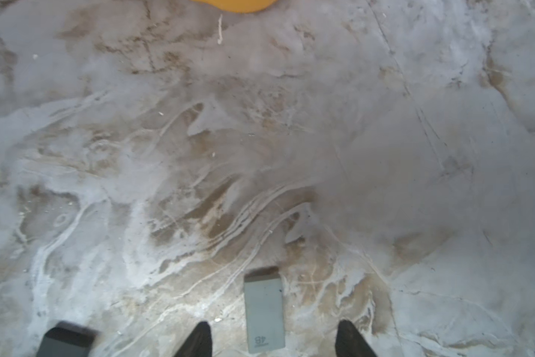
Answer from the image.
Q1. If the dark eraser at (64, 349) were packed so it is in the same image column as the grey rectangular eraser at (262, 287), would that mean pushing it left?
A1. no

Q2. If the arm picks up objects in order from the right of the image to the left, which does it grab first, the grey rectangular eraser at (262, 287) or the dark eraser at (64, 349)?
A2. the grey rectangular eraser

